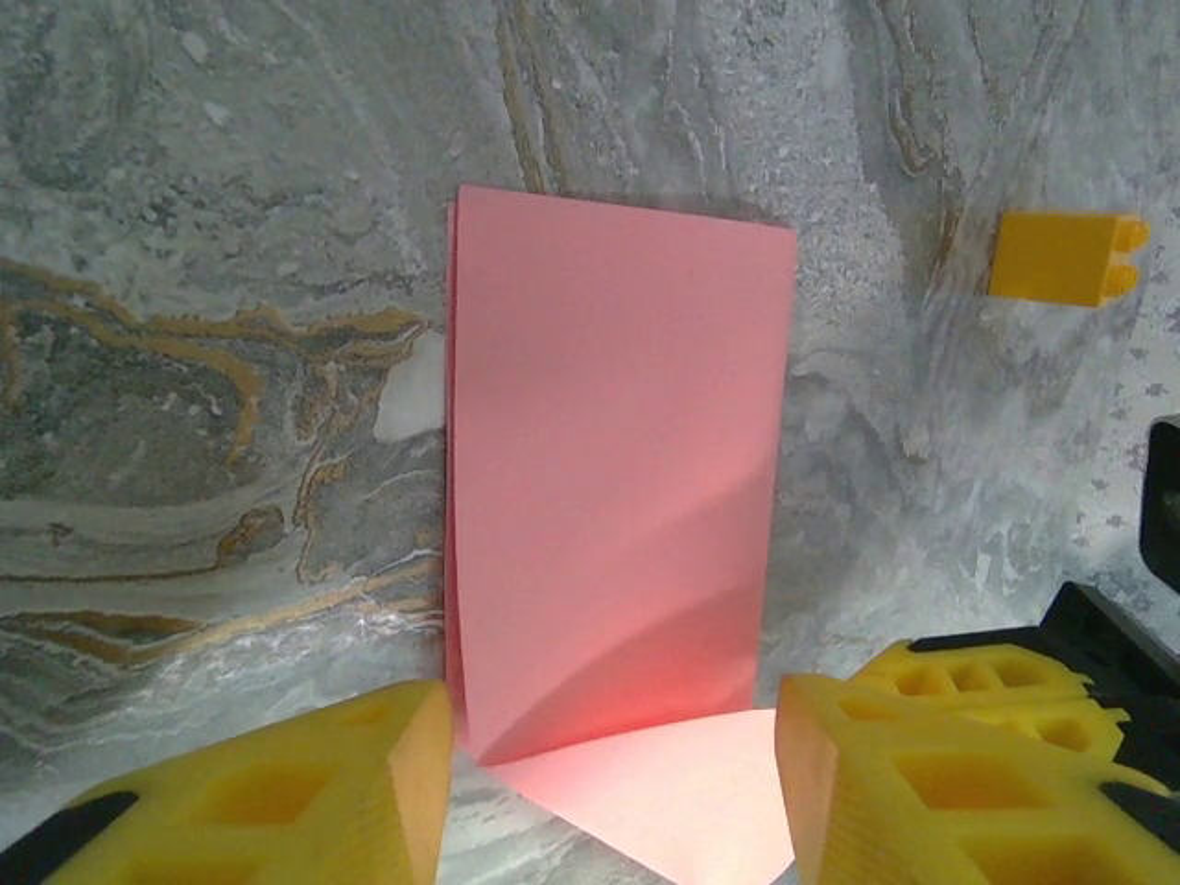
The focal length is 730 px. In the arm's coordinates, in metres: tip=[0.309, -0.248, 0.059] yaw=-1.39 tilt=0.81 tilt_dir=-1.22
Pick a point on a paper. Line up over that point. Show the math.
Paper: pixel (620, 332)
Going straight down, the gripper lands at: (419, 593)
Error right in the image ≈ 0.048 m
Error up in the image ≈ 0.038 m
Image right, in the arm's axes = (cos(yaw), sin(yaw)) = (cos(-1.39), sin(-1.39)) = (0.180, -0.984)
Image up, in the arm's axes = (-sin(yaw), cos(yaw)) = (0.984, 0.180)
Move = error right * image right + error up * image up = 0.048 * (0.180, -0.984) + 0.038 * (0.984, 0.180) = (0.046, -0.040) m
New position = tip + move = (0.309, -0.248) + (0.046, -0.040) = (0.355, -0.288) m
Length of the move = sqrt(0.046^2 + (-0.040)^2) = 0.061 m
Lined up before moving (within 0.02 m)? 0.061 >= 0.02, so no
